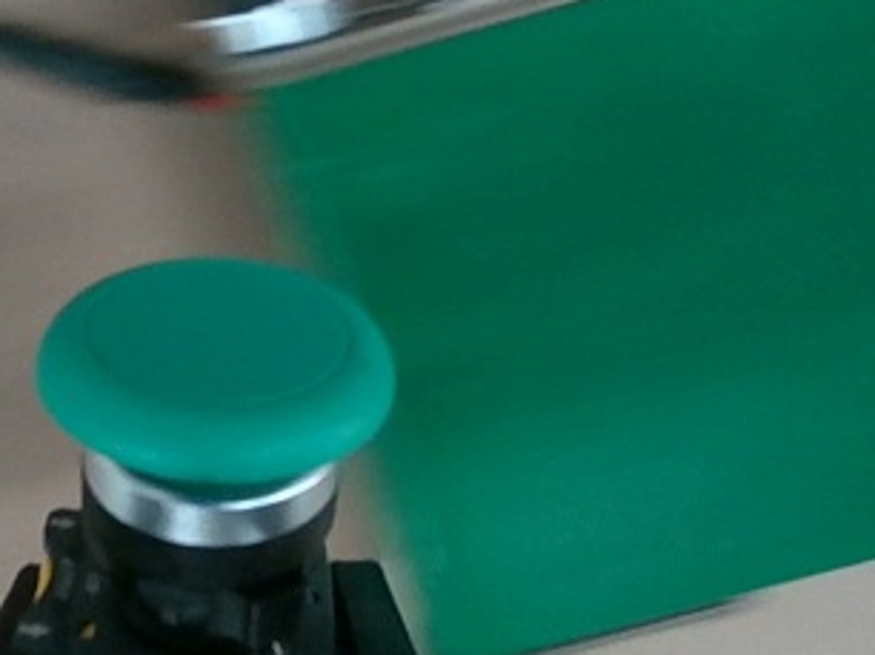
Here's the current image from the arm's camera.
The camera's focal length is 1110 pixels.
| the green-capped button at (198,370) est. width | 0.039 meters. |
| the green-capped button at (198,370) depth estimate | 0.119 meters. |
